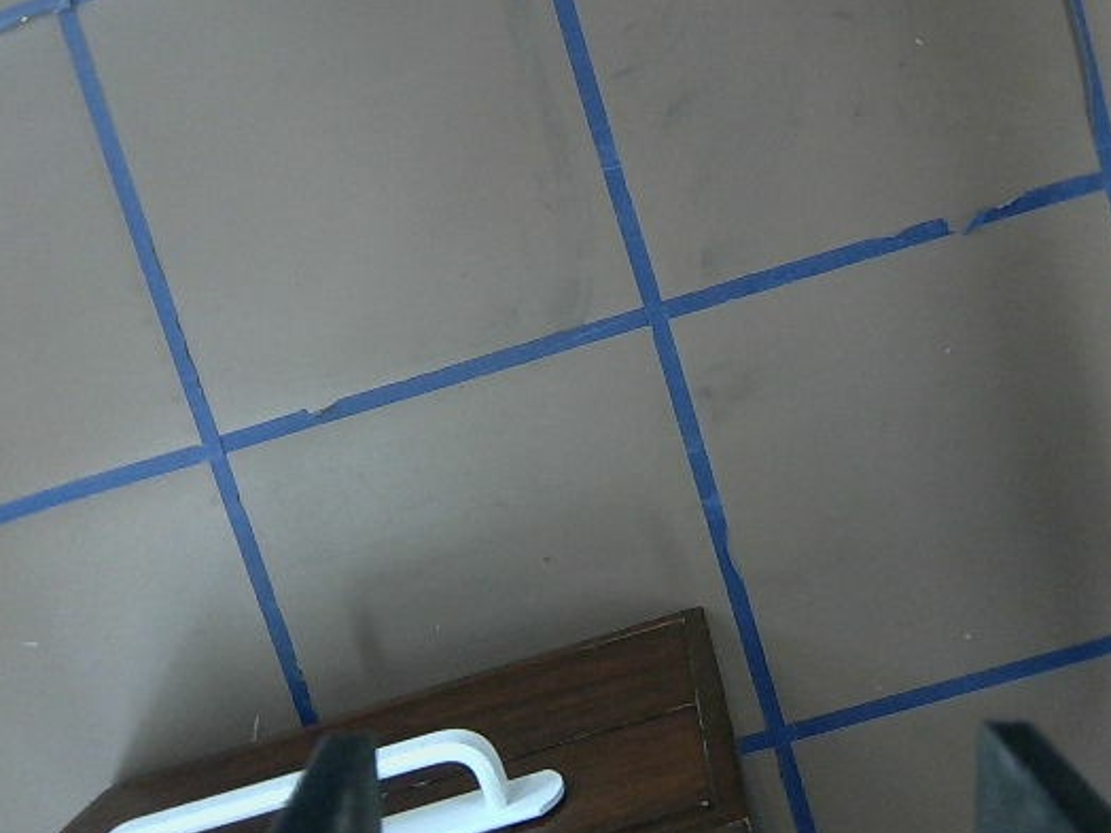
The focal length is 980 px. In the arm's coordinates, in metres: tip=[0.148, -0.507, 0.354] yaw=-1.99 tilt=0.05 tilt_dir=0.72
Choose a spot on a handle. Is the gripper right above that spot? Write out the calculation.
Handle: at (505, 802)
Spot straight below the gripper: (652, 448)
Gap right in the picture ~ -0.058 m
Gap up in the picture ~ -0.110 m
Picture right, in the arm's axes = (cos(yaw), sin(yaw)) = (cos(-1.99), sin(-1.99)) = (-0.407, -0.913)
Picture up, in the arm's axes = (-sin(yaw), cos(yaw)) = (0.913, -0.407)
Move = gap right * picture right + gap up * picture up = -0.058 * (-0.407, -0.913) + (-0.110) * (0.913, -0.407) = (-0.077, 0.098) m
New position = tip + move = (0.148, -0.507) + (-0.077, 0.098) = (0.071, -0.409) m
Distance to move = sqrt((-0.077)**2 + 0.098**2) = 0.125 m
Lined up (within 0.02 m)? 0.125 >= 0.02, so no
